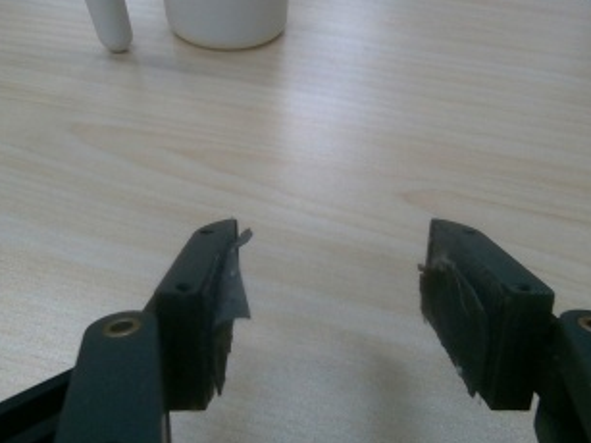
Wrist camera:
Looking through the camera, the surface at x=41, y=153 is about 17.5 cm away.
The range from the camera to the surface at x=295, y=56 is 23.5 cm.
Between the surface at x=482, y=309 and the surface at x=590, y=18, the nearer to the camera turns out to be the surface at x=482, y=309.
Measured from the camera, the farther of the surface at x=530, y=20 and the surface at x=439, y=70 is the surface at x=530, y=20.
The distance between the lens and the surface at x=536, y=106 is 21.4 cm.
